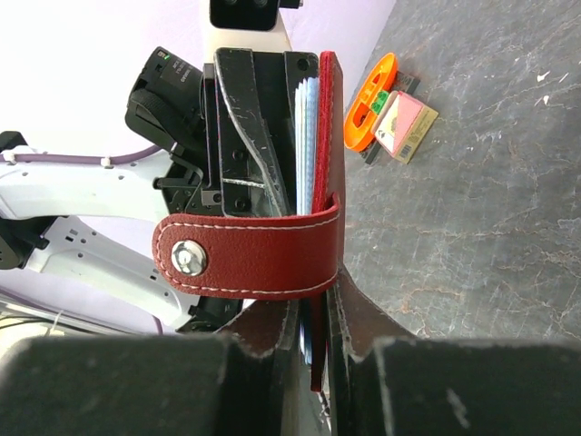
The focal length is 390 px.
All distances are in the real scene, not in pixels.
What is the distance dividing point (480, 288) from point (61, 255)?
43.7 cm

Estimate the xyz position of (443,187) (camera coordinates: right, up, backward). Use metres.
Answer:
(0.142, 0.028, -0.352)

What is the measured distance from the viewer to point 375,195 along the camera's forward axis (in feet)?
1.583

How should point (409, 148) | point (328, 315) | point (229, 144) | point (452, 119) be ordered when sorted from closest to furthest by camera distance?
point (328, 315)
point (229, 144)
point (452, 119)
point (409, 148)

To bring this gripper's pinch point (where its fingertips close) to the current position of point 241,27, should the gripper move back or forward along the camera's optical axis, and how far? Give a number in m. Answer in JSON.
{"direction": "forward", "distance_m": 0.105}

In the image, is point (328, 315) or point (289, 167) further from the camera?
point (289, 167)

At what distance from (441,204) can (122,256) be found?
15.02 inches

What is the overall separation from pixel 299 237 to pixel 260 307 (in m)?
0.019

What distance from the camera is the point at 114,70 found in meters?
0.748

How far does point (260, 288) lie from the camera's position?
0.315ft

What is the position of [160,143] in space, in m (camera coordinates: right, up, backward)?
(-0.110, 0.063, -0.343)

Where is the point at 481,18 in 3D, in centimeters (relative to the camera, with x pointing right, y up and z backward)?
(20.6, 21.4, -40.5)

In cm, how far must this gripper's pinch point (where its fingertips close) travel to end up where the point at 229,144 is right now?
11.6

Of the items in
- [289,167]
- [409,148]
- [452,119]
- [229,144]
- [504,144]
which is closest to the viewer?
[289,167]

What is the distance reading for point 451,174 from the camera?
349 millimetres

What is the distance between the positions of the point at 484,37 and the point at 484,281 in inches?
10.49

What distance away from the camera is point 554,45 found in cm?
28.6

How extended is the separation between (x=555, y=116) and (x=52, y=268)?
518 mm

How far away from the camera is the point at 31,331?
82.6cm

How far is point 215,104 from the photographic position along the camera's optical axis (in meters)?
0.253

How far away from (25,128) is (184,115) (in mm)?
594

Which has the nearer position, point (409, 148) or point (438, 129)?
point (438, 129)

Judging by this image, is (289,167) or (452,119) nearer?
(289,167)

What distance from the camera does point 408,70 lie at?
0.539m

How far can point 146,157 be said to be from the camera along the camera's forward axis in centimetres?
38.4

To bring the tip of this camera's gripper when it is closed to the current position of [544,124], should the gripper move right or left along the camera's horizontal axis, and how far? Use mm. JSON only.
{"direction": "right", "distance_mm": 172}

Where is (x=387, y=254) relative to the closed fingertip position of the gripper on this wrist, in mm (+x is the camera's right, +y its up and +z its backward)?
(92, -21, -253)
